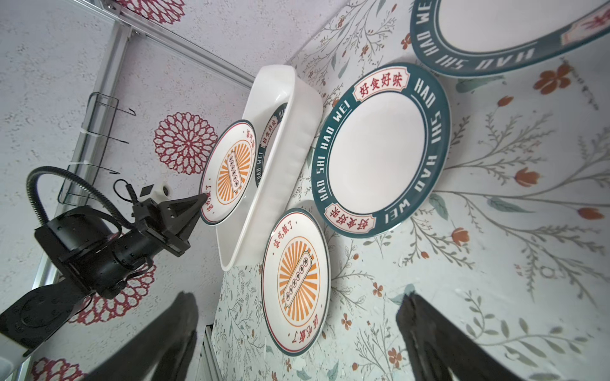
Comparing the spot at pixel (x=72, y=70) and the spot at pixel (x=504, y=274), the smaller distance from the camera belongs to the spot at pixel (x=504, y=274).
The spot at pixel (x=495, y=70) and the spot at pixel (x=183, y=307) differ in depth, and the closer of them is the spot at pixel (x=183, y=307).
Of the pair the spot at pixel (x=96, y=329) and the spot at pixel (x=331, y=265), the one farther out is the spot at pixel (x=96, y=329).
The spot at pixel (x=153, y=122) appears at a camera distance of 57.4 centimetres.
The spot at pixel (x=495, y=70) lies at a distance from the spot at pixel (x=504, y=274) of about 12.9 centimetres.
